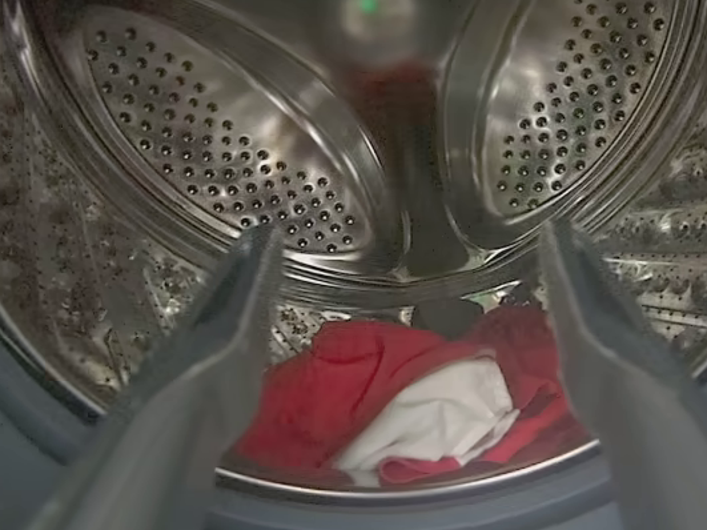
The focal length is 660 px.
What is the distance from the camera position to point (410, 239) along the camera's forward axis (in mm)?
603

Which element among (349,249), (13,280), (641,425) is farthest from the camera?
(349,249)

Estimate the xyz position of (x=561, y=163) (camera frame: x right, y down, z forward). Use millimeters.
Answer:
(183, -89, 562)

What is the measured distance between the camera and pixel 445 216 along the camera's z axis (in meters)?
0.590

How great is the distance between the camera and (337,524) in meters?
0.319

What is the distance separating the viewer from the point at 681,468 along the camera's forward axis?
0.062m

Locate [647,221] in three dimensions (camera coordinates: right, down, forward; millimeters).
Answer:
(238, -34, 512)

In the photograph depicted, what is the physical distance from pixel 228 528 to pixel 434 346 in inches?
5.86

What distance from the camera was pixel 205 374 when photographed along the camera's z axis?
0.276 feet

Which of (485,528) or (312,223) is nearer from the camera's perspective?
(485,528)

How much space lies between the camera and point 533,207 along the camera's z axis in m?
0.582

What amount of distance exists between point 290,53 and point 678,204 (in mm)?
322

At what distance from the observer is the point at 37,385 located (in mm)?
280

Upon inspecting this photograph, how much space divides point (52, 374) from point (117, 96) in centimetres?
31.8

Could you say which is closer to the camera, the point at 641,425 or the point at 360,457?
the point at 641,425

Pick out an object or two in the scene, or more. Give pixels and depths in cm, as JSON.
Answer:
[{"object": "clothes", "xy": [416, 401], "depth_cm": 35.7}]

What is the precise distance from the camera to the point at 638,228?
51.8 centimetres
